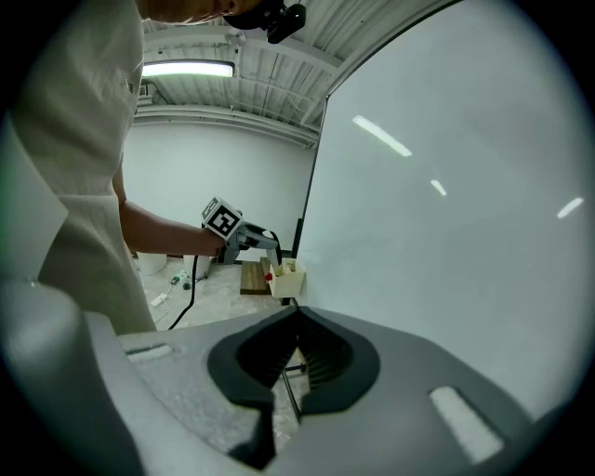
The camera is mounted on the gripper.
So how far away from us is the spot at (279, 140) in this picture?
240.4 centimetres
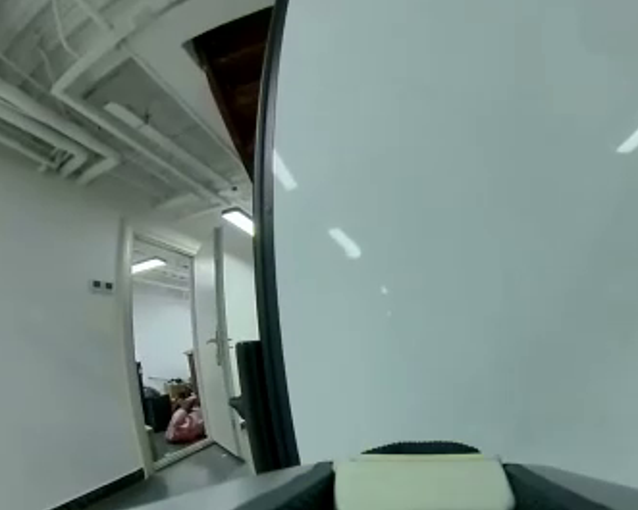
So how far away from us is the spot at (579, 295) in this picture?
17.5 centimetres
